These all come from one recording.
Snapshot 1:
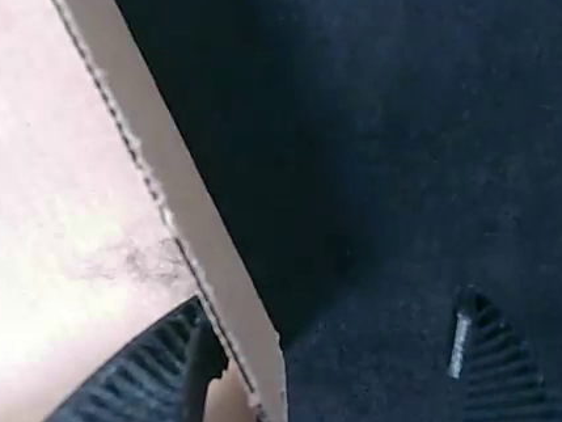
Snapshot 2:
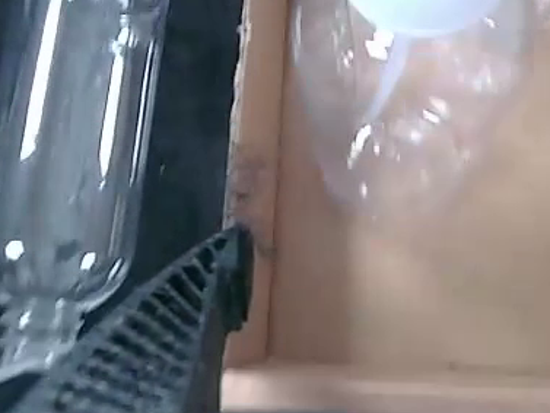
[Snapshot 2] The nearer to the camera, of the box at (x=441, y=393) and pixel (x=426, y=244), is the box at (x=441, y=393).
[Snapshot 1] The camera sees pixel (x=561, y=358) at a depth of 14.2 cm.
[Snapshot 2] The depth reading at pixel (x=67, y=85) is 17.7 cm.
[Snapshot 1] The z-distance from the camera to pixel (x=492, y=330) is 11.3 cm.
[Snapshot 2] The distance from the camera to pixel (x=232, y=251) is 12.0 cm.
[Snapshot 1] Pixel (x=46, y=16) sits 13.2 cm from the camera.
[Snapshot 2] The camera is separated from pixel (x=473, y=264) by 17.6 cm.
